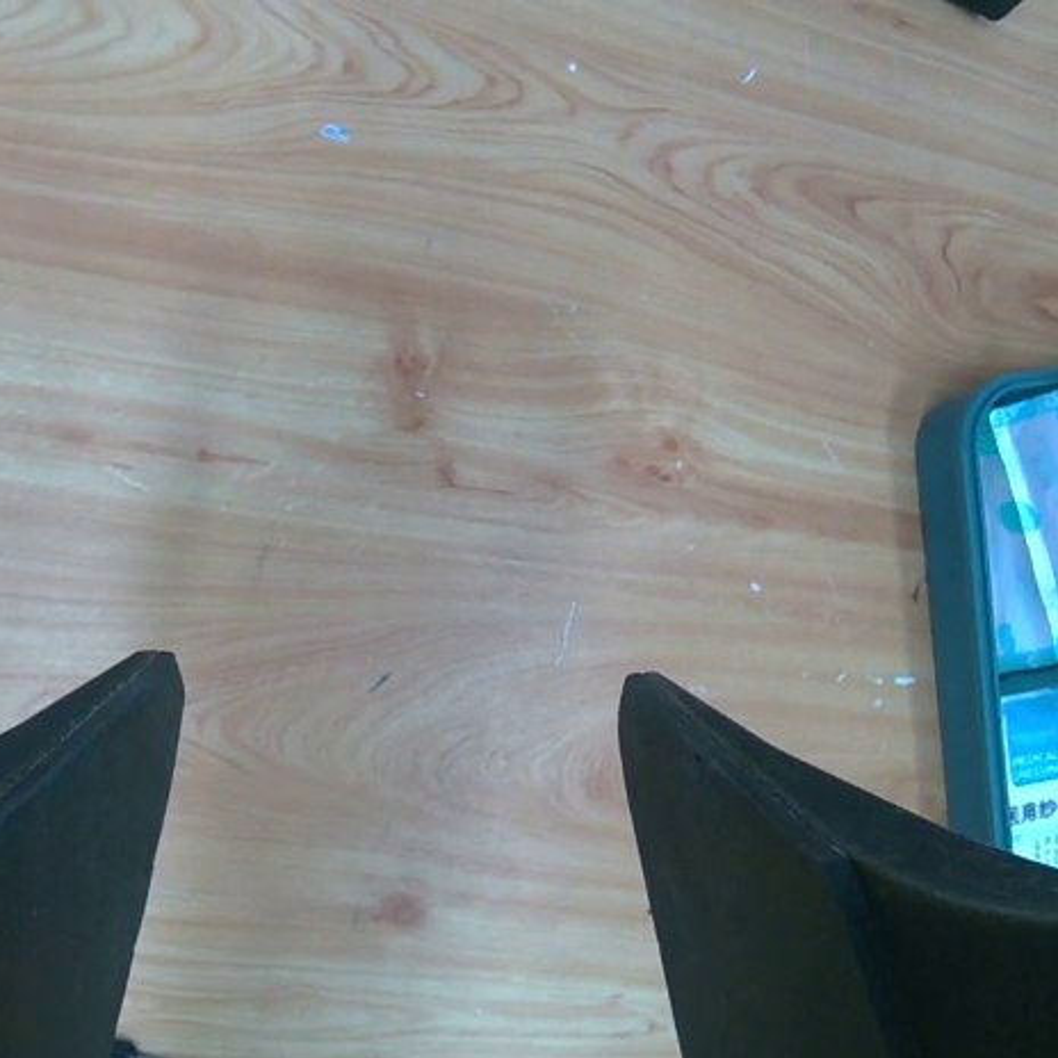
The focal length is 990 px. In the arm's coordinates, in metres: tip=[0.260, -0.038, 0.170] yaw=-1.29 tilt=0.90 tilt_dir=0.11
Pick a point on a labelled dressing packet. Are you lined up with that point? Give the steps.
Labelled dressing packet: at (1056, 723)
Where the gripper would land, going straight down: (294, 620)
Gap right in the picture ≈ 0.275 m
Gap up in the picture ≈ -0.035 m
Picture right, in the arm's axes = (cos(yaw), sin(yaw)) = (cos(-1.29), sin(-1.29)) = (0.277, -0.961)
Picture up, in the arm's axes = (-sin(yaw), cos(yaw)) = (0.961, 0.277)
Move = gap right * picture right + gap up * picture up = 0.275 * (0.277, -0.961) + (-0.035) * (0.961, 0.277) = (0.043, -0.274) m
New position = tip + move = (0.260, -0.038) + (0.043, -0.274) = (0.303, -0.312) m
Distance to move = sqrt(0.043^2 + (-0.274)^2) = 0.277 m
Lined up (within 0.02 m)? 0.277 >= 0.02, so no
